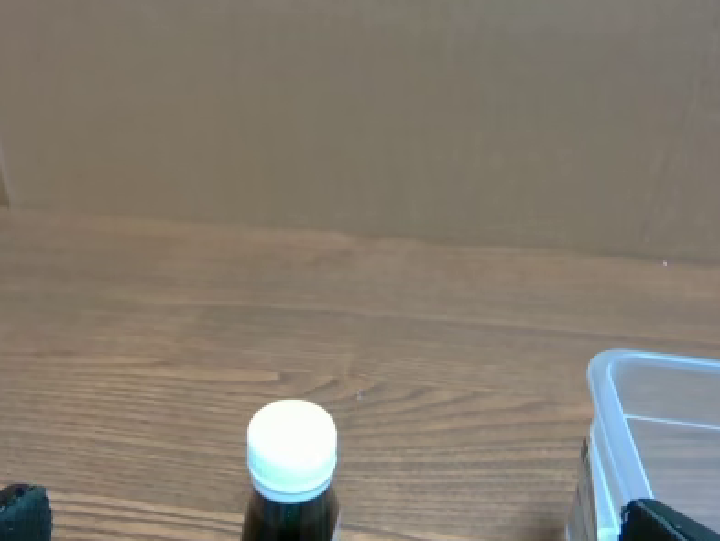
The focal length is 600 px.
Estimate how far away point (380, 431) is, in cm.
35.9
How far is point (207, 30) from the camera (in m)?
0.526
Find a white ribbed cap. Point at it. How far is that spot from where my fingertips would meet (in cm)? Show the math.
Where the fingertips would meet: pixel (326, 520), depth ~ 9.5 cm
White ribbed cap: pixel (290, 428), depth ~ 19.2 cm
Ahead = object depth - fingertip depth = 19.2 - 9.5 = 9.7 cm
Right of the fingertips ~ -1.3 cm
Down from the fingertips ~ 0.4 cm
Straight-line distance = sqrt(ahead**2 + right**2 + down**2) = sqrt(9.7**2 + (-1.3)**2 + 0.4**2) = 9.8 cm
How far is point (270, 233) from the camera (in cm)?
60.4
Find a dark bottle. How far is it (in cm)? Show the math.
Pixel: (290, 519)
Edges: (246, 518), (338, 518)
Apparent span = 338 - 246 = 92 px
Real span ~ 3.0 cm
Distance = focal length * real span / apparent span = 600 * 3.0 / 92 = 19.6 cm
